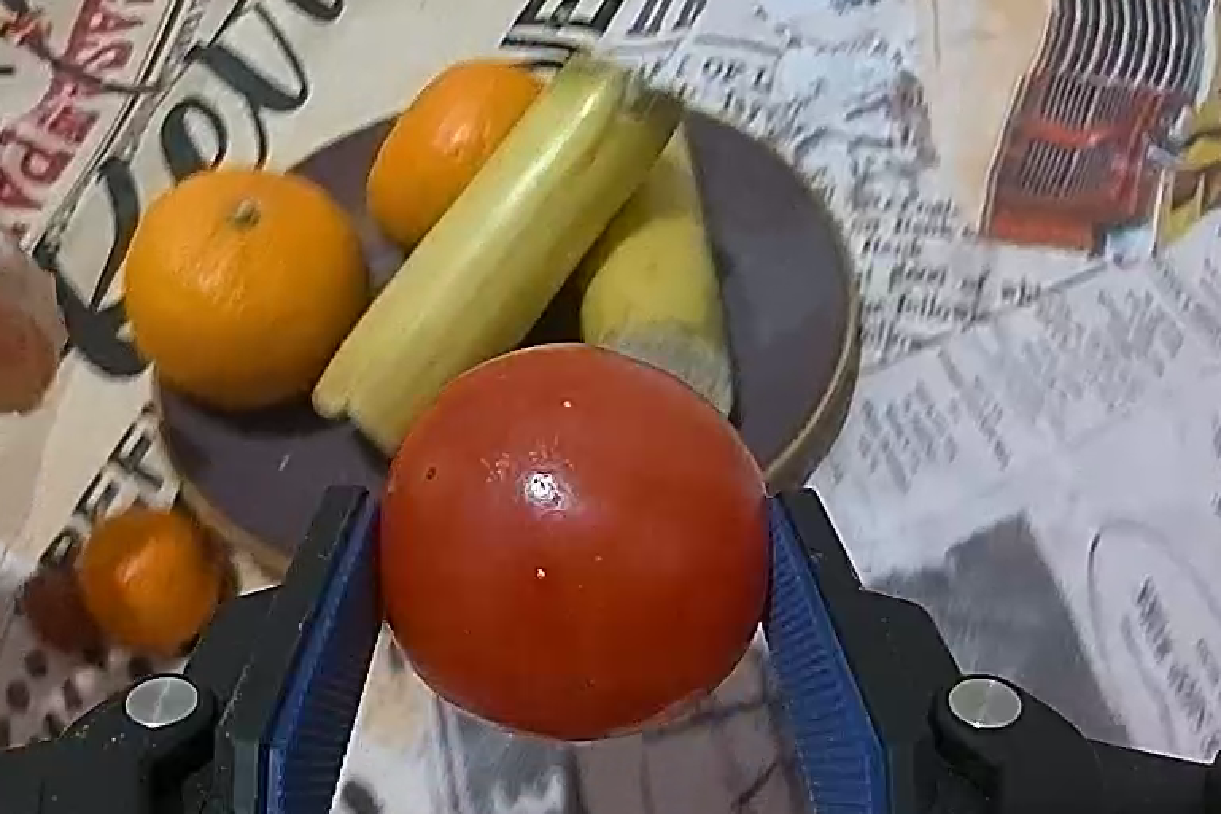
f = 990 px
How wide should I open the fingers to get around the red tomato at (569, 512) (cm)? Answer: 4.4 cm.
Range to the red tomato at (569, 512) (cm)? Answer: 10.1 cm.
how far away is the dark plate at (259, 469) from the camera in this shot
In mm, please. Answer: 243 mm.
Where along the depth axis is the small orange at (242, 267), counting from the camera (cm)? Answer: 23.6 cm.
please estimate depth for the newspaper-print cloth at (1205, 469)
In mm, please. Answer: 196 mm.
